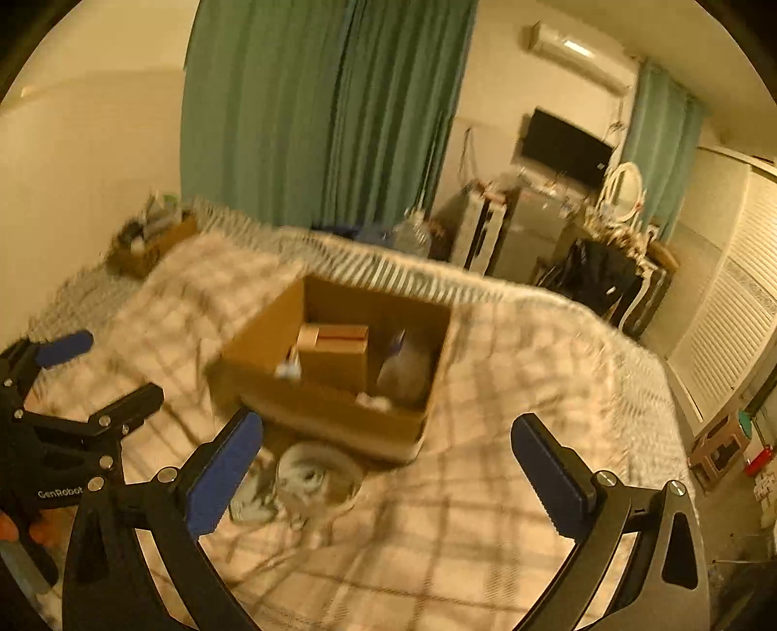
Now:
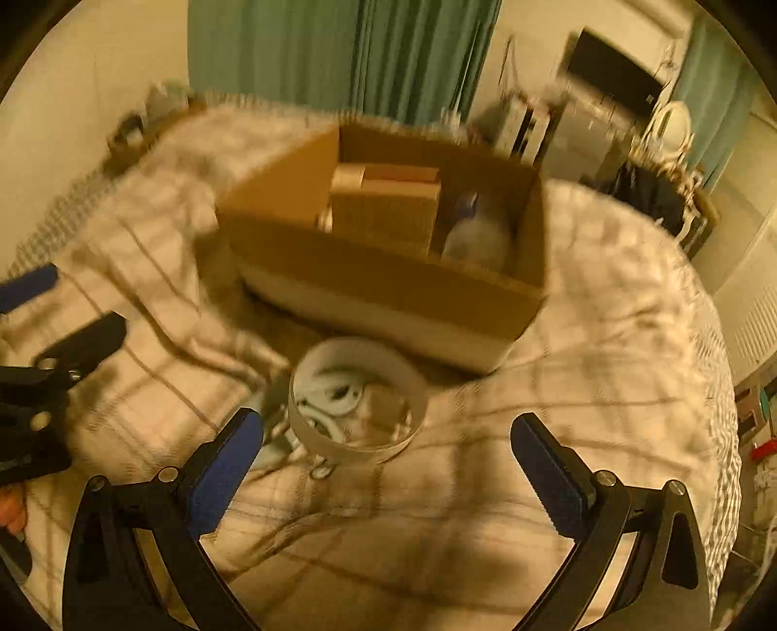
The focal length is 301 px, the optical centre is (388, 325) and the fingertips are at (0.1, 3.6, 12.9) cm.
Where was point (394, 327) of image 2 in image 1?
[342, 435]
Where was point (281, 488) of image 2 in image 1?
[272, 534]
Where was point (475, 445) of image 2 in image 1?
[389, 506]
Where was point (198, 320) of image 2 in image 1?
[212, 427]
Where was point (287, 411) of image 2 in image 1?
[274, 487]
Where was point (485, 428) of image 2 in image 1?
[397, 497]
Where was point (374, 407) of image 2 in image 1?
[332, 485]
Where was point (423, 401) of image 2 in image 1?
[362, 481]
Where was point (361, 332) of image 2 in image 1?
[321, 437]
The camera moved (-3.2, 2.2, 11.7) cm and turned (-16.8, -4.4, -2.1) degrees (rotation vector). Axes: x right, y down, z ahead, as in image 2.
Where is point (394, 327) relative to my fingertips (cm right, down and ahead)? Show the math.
Match in image 1: (342, 435)
Lens distortion: too large to triangulate
Depth by eye ~ 19.2 cm
Right of the camera = (x - centre x) * depth / focal length = (394 - 388) * 19.2 / 301 = 0.4 cm
Down from the camera = (y - centre y) * depth / focal length = (327 - 325) * 19.2 / 301 = 0.1 cm
Offset = (right, down, depth) - fingertips = (0.4, 0.1, 19.2) - (0.1, 3.6, 12.9) = (0.3, -3.5, 6.3) cm
Between the fingers? no
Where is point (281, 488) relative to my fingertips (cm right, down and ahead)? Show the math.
Match in image 1: (272, 534)
Lens distortion: too large to triangulate
Depth by eye ~ 15.8 cm
Right of the camera ~ -6.6 cm
Down from the camera ~ 10.1 cm
Offset = (right, down, depth) - fingertips = (-6.6, 10.1, 15.8) - (0.1, 3.6, 12.9) = (-6.7, 6.5, 2.9) cm
Between the fingers? no
